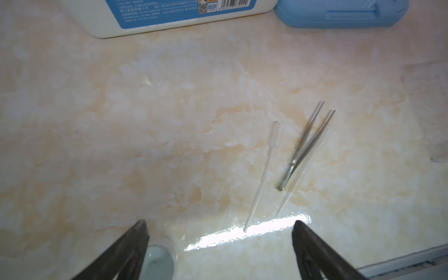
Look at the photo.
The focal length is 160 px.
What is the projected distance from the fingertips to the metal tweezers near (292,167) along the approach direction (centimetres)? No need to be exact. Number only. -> 11
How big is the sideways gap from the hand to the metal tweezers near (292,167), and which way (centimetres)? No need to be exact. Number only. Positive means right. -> +10
